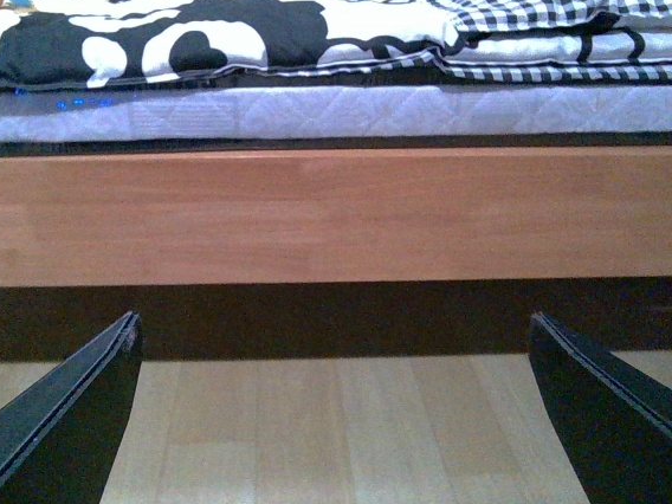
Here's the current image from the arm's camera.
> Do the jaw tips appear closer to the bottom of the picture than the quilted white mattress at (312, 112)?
Yes.
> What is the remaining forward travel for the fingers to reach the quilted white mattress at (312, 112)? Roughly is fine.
About 16 inches.
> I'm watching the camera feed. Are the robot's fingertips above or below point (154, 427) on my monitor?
Above.
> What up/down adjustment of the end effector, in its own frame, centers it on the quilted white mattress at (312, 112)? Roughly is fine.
3 inches down.
